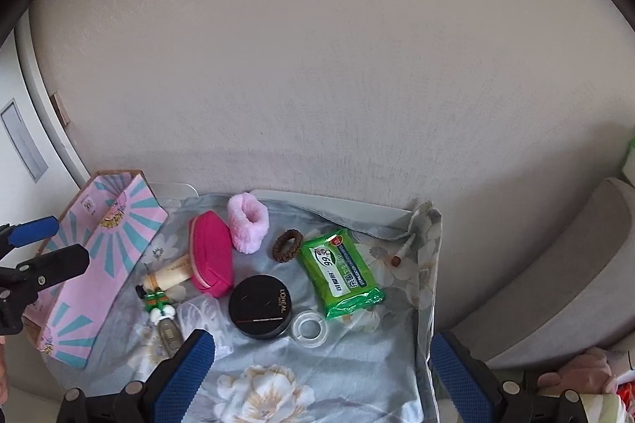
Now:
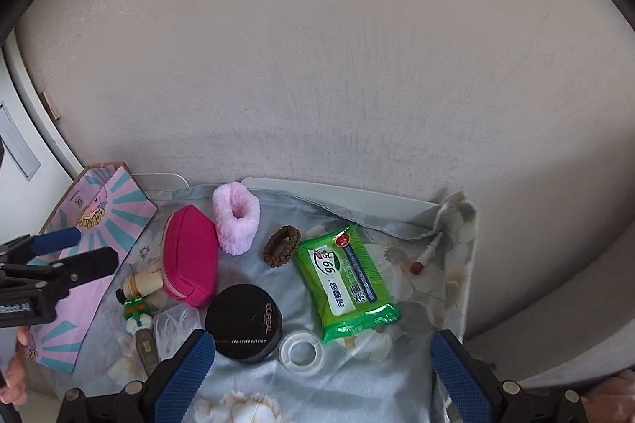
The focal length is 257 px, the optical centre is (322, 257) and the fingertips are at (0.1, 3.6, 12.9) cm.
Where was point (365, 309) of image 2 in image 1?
[358, 292]
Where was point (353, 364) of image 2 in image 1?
[351, 335]
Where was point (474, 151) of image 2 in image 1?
[440, 170]
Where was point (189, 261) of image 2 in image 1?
[214, 257]
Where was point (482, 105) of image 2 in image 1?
[446, 136]
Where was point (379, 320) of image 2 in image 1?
[369, 301]
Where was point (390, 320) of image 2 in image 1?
[378, 301]
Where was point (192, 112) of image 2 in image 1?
[212, 131]
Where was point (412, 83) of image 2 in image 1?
[394, 122]
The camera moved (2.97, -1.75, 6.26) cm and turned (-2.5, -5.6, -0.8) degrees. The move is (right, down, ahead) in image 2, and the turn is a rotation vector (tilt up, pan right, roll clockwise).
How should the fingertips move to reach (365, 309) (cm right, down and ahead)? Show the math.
In image 1: (358, 292)
Lens distortion: small
Without the rotation = (358, 292) rotated by (2.5, 5.6, 0.8) degrees = (383, 282)
Parallax in y = 282 - 309 = -27 px
Pixels from centre = 282 - 257 = 25 px
Depth = (focal length * move down - pixels from centre * move ahead) / parallax = (257 * (-1.75) - 25 * 6.26) / (-27) = (-449.75 - 156.5) / (-27) = -606.25 / (-27) = 22.5 cm
Right of the camera: about 3.9 cm
Down from the camera: about 4.6 cm
Offset = (right, down, depth) - fingertips = (3.9, 4.6, 22.5) - (0.1, 3.6, 12.9) = (3.8, 1.0, 9.6) cm
Between the fingers? no
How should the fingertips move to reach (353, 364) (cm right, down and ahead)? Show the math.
In image 1: (351, 335)
Lens distortion: too large to triangulate
Depth: about 20.2 cm
Right of the camera: about 2.6 cm
Down from the camera: about 9.0 cm
Offset = (right, down, depth) - fingertips = (2.6, 9.0, 20.2) - (0.1, 3.6, 12.9) = (2.5, 5.4, 7.3) cm
Between the fingers? no
